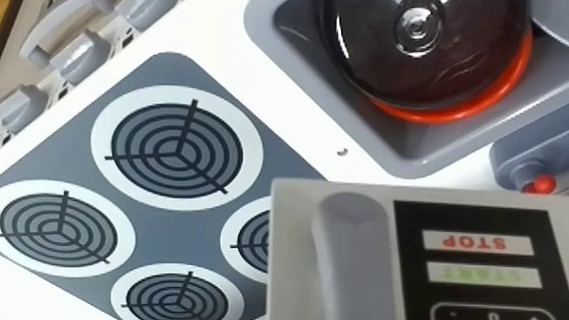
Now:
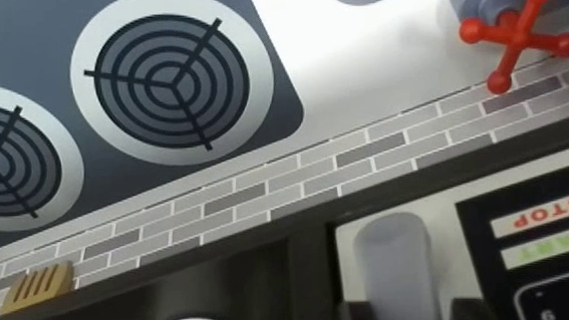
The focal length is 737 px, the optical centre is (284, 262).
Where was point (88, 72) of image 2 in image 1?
[233, 246]
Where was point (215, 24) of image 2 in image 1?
hidden
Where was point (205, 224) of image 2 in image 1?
out of view
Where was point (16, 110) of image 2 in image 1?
[189, 273]
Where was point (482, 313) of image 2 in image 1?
moved
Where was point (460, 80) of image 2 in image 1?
hidden
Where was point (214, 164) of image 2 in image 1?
hidden
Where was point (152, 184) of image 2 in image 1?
hidden
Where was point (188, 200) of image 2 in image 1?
hidden
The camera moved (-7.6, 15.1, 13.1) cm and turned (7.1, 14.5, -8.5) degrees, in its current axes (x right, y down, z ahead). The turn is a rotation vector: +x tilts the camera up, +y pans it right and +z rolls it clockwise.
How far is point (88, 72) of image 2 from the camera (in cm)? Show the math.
Same point in image 1: (233, 246)
Lens distortion: small
With the camera's turn undone = (233, 246) rotated by (-7.1, -14.5, 8.5) degrees = (34, 317)
Disparity in y = 317 - 72 = 245 px
Pixels from centre = 317 - 262 = 55 px
Depth = (focal length * move down - pixels from centre * move ahead) / disparity = (737 * 15.1 - 55 * 13.1) / 245 = (11128.7 - 720.5) / 245 = 10408.2 / 245 = 42.5 cm
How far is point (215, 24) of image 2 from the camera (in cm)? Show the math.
Same point in image 1: hidden, so can't triangulate
Estimated depth ≈ 40.8 cm
